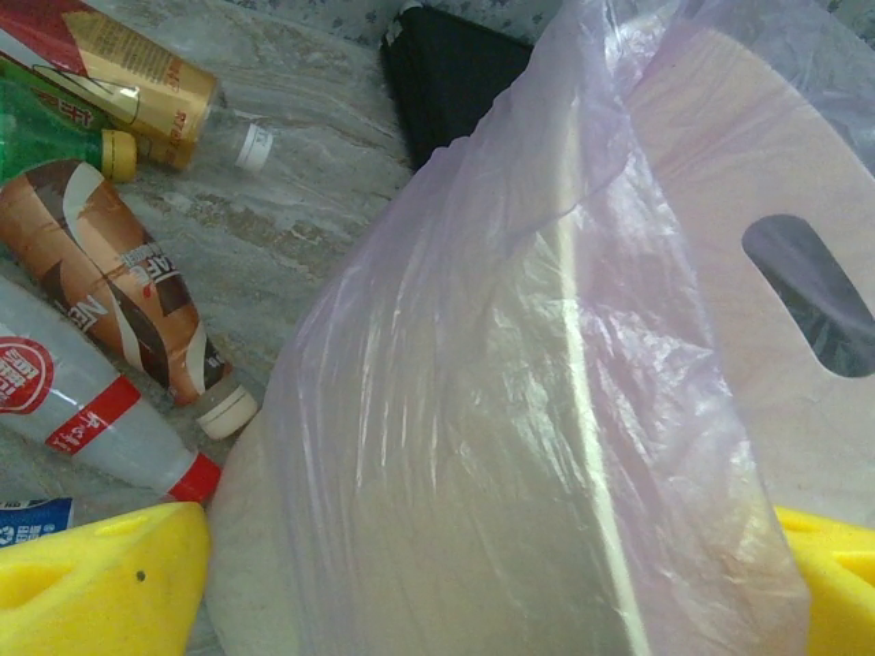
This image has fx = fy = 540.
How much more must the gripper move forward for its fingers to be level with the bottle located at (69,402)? about 13.6 cm
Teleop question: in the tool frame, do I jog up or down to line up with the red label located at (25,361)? down
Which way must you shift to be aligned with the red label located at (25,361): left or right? left
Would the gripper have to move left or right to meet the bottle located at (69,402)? left
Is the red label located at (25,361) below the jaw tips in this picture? no
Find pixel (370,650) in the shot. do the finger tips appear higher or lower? higher
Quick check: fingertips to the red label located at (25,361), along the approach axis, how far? about 13.7 cm
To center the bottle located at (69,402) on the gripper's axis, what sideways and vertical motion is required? left: 17.7 cm / down: 6.5 cm
